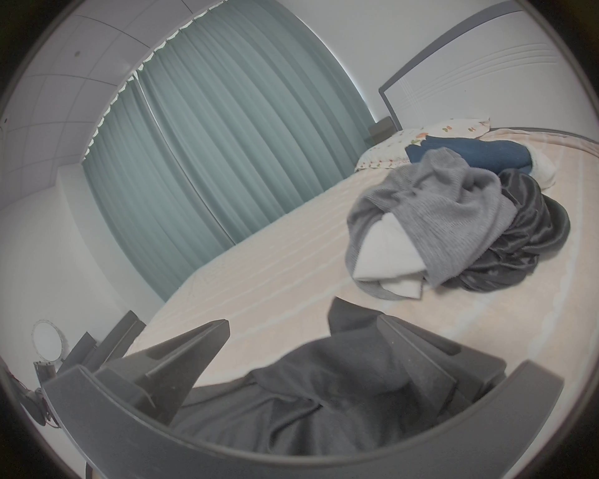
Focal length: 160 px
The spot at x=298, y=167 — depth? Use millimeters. Looks like 1277 millimeters.
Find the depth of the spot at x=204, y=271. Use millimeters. Somewhere near 1023 millimeters.
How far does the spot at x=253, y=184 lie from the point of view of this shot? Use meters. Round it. Around 1.32 meters.
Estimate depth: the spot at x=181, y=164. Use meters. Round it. About 1.22 meters.
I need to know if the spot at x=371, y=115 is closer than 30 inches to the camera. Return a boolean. false
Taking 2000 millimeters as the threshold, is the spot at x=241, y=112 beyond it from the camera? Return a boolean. false
